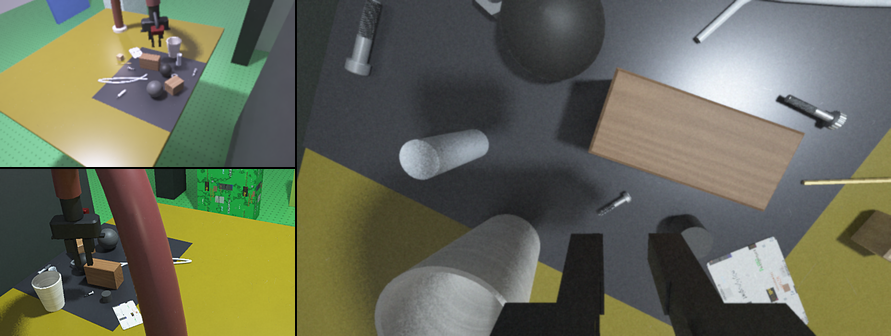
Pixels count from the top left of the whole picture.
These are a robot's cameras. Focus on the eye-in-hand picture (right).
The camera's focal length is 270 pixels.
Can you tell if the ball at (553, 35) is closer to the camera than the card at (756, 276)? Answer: yep
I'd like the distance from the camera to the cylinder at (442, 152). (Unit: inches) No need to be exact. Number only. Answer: 6
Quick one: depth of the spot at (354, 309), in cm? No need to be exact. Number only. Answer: 24
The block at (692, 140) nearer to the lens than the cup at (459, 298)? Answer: yep
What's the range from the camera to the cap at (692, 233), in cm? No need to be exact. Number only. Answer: 18
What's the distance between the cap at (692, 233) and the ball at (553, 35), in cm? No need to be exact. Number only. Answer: 15
